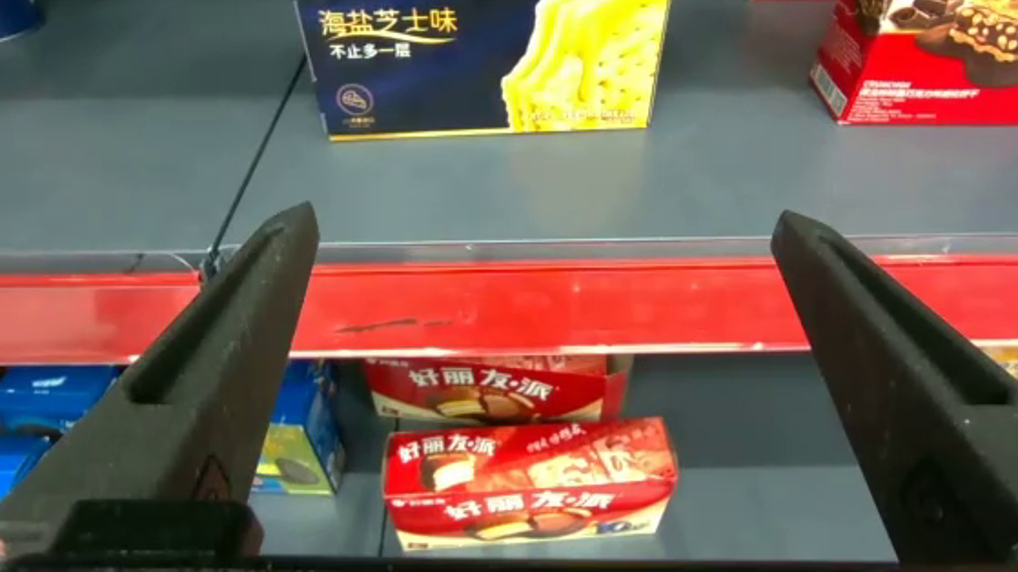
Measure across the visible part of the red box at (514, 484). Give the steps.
Actual span ≈ 24.1 cm
Edges: (385, 493), (676, 474)
Span in the image = √((676 − 385)² + (493 − 474)²) = 292 px
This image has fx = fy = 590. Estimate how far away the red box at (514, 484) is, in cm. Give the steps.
Distance from the camera = focal length × actual span / span in the image = 590 × 24.1 / 292 = 48.7 cm
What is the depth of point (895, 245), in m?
0.241
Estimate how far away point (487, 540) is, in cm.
53.2
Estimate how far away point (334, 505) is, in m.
0.573
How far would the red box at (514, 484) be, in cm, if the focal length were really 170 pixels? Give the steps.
Distance from the camera = focal length × actual span / span in the image = 170 × 24.1 / 292 = 14.0 cm
